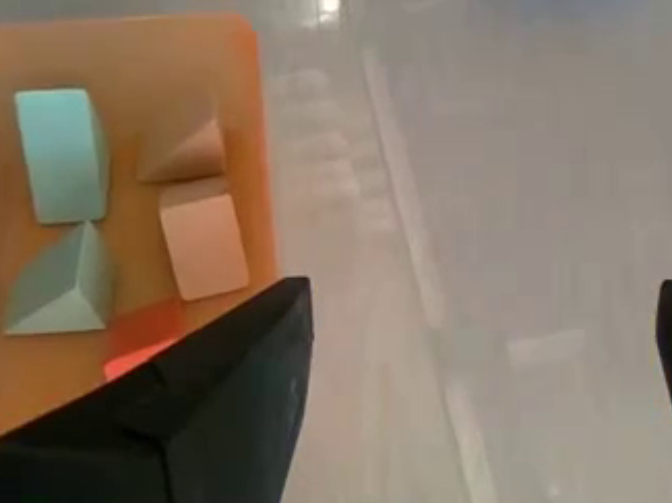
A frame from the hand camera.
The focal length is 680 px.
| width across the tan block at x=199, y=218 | 2.9cm |
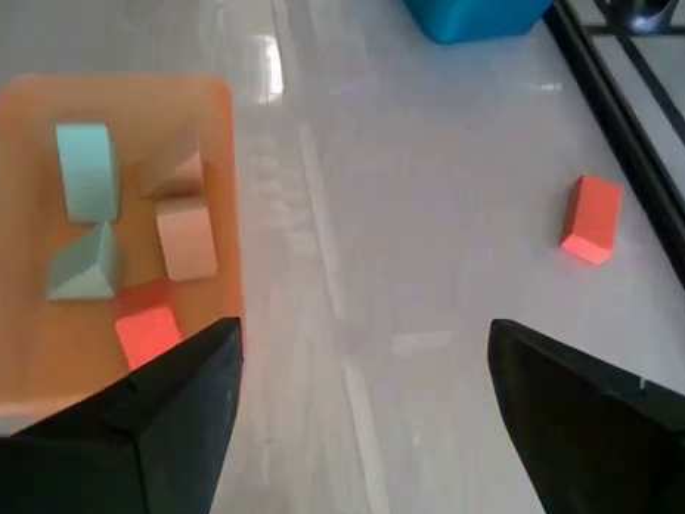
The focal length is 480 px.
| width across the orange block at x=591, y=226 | 3.3cm |
